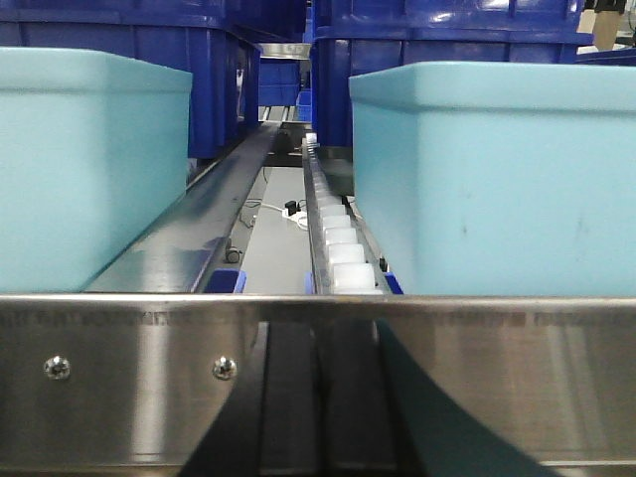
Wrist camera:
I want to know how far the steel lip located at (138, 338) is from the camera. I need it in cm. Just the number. 20.6
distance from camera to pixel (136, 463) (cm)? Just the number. 20.4
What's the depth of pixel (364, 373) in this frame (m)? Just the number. 0.092
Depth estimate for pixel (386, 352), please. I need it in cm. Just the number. 9.8
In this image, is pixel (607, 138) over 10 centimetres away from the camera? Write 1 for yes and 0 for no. 1
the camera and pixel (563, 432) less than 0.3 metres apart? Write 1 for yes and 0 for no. 1
